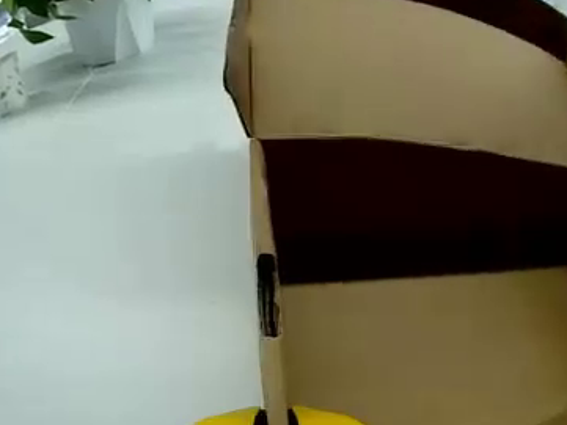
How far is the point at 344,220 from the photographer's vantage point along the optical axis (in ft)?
0.62

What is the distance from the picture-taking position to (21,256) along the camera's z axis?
0.20 m

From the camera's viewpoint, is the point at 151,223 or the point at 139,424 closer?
the point at 139,424

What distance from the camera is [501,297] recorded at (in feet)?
0.65

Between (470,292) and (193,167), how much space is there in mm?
234

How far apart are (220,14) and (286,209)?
58.9 cm

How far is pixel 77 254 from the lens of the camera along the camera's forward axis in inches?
8.16

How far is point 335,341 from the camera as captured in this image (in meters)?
0.17

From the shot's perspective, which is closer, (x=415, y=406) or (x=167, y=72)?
(x=415, y=406)

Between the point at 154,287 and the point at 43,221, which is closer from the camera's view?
the point at 154,287

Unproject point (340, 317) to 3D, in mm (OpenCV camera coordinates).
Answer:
(33, 60, 183)

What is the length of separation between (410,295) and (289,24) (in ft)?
0.58

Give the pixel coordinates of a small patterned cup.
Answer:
[3, 79]

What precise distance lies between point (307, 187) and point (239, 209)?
8.3 cm

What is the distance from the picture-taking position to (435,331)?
0.18m

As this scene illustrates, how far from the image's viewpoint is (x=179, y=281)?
0.653 feet

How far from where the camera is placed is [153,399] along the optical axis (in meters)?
0.15

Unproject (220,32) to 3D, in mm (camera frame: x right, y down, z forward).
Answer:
(-104, -314, 503)
